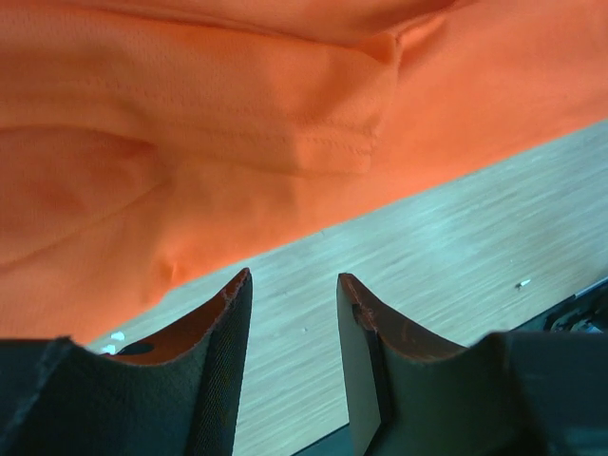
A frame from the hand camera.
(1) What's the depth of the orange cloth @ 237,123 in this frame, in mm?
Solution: 142 mm
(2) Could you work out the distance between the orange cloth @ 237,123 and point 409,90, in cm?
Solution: 8.4 cm
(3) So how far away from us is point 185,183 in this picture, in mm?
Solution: 159 mm
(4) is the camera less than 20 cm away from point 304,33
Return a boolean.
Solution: true
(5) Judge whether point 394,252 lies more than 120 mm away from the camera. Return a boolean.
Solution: true
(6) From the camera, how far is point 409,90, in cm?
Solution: 17.3 cm
